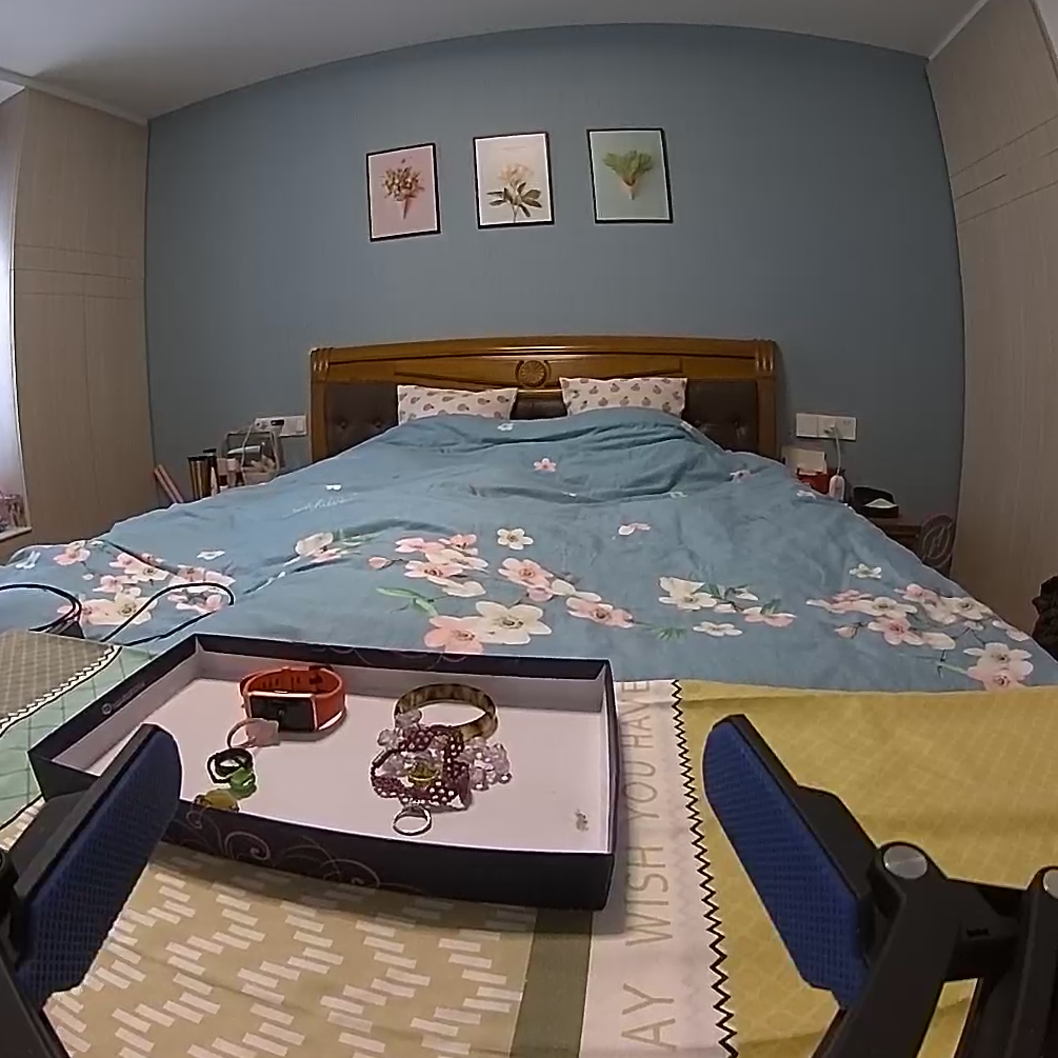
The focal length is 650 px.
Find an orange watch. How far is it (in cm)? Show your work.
Position in the image: (297, 697)
Opposite edges: (242, 699), (344, 699)
Span in the image = 344 − 242 = 102 px
Actual span ≈ 6.3 cm
Distance from the camera = focal length × actual span / span in the image = 650 × 6.3 / 102 = 40.1 cm
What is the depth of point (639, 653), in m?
0.64
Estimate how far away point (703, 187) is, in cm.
201.1
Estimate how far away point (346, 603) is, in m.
0.72
